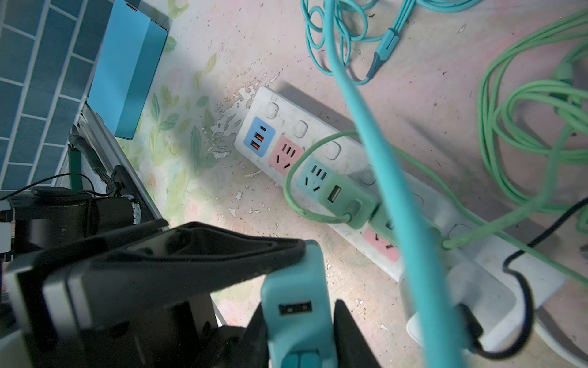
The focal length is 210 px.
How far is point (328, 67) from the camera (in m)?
0.237
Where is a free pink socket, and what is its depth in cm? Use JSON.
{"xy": [285, 155], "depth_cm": 22.7}
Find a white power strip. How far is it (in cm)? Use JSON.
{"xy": [311, 139], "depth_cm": 21.3}
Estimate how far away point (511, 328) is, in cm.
14.8
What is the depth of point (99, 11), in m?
0.406
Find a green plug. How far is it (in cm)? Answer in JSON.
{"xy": [345, 198], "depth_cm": 15.2}
